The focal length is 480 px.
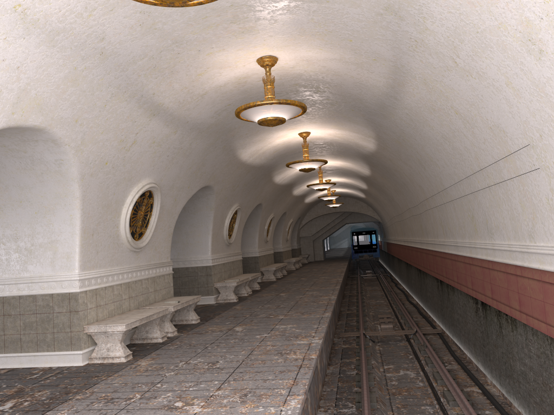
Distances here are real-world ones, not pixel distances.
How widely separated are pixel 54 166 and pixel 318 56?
373 centimetres

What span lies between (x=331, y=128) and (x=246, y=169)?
2725 millimetres

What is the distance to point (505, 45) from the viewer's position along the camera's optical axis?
3.81 m

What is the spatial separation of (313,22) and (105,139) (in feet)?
9.99

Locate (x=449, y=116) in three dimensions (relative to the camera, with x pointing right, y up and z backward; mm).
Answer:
(2191, 1149, -6082)

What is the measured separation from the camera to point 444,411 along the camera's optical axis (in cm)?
674

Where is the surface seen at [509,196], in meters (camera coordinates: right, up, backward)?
(2.68, 0.12, -5.53)

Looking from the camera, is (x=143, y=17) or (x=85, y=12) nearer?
(x=85, y=12)

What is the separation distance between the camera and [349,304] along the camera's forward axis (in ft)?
57.9

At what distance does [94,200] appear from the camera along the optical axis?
6.70 m

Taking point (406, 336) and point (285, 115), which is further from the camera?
point (406, 336)

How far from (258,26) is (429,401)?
19.5 feet

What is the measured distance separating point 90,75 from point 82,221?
2.17m

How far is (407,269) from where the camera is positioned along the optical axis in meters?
19.6

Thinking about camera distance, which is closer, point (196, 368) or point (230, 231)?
point (196, 368)

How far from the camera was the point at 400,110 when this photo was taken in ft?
24.6

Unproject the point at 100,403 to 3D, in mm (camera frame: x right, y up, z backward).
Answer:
(-1722, -1917, -4677)

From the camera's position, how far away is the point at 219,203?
12381 mm

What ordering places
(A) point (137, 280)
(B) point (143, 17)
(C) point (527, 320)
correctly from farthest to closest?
(A) point (137, 280)
(C) point (527, 320)
(B) point (143, 17)

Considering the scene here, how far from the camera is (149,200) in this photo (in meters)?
8.30

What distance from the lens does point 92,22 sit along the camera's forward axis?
15.0 feet

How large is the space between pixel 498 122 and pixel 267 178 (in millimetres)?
10517

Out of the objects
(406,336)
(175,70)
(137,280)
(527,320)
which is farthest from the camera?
(406,336)
